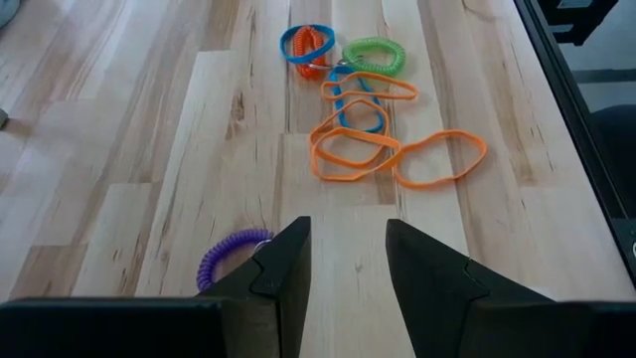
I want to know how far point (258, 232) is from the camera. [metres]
0.219 metres
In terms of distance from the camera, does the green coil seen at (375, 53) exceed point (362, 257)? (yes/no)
Yes
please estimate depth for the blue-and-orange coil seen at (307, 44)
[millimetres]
303 millimetres
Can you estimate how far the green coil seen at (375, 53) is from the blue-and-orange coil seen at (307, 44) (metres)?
0.064 metres
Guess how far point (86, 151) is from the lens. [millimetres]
268 millimetres
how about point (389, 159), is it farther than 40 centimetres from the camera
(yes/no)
No
